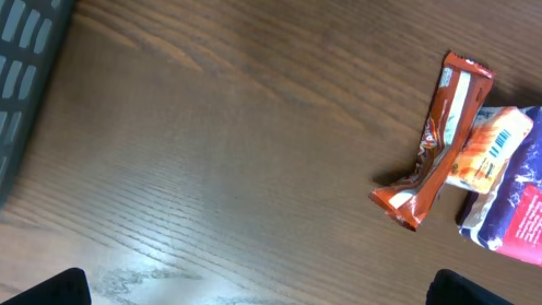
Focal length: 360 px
Input: Please determine whether point 38,128 is closer to the camera than point 409,296.
Output: Yes
Input: What's the camera depth reading for point 473,210, in m?
Output: 0.343
Input: So how far away from us is point 497,12 in this picture, in m?
Output: 0.354
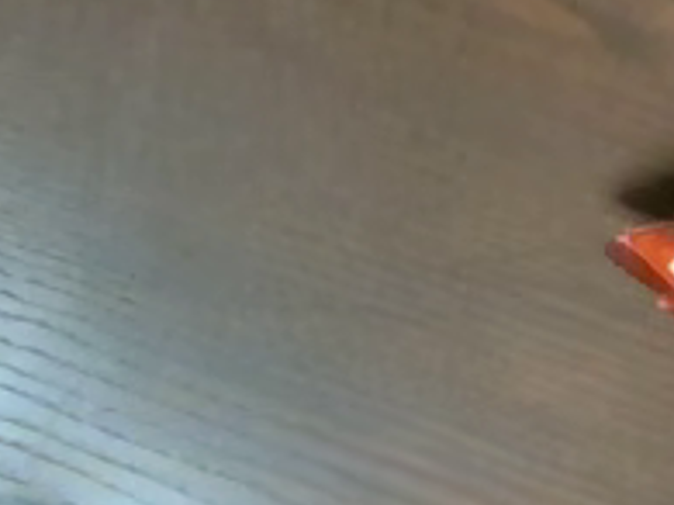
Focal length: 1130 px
Input: What's the camera depth reading for point 91,202, in m?
Output: 0.332
Input: So how far away from us is point 267,392 in this picture, in m?
Output: 0.351
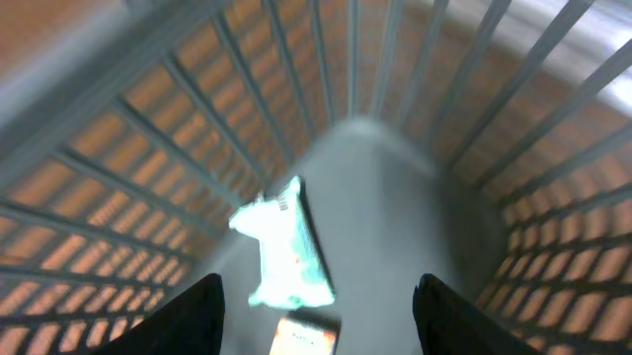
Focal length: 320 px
Input: What's the camera depth reading for point 75,141, in m?
Output: 0.159
Input: So how far away from us is point 328,130 in this picture, in m?
Output: 0.378
